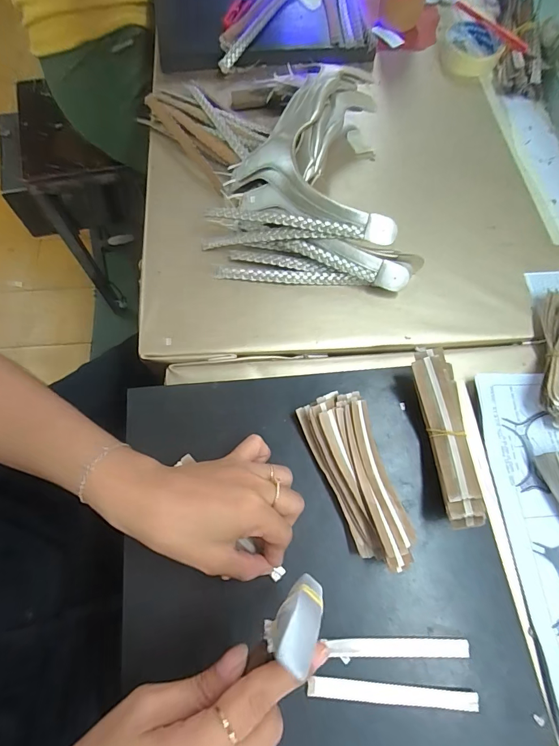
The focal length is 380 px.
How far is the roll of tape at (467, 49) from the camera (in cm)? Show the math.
Endpoints: (439, 49), (503, 49)
True size ≈ 9.6 cm
Apparent size = 503 - 439 = 64 px
Distance from the camera = focal length × true size / apparent size = 380 × 9.6 / 64 = 57.0 cm
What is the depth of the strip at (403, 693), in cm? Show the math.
Endpoints: (307, 686), (478, 703)
True size ≈ 12.4 cm
Apparent size = √((478 - 307)² + (703 - 686)²) = 172 px
Distance from the camera = focal length × true size / apparent size = 380 × 12.4 / 172 = 27.4 cm
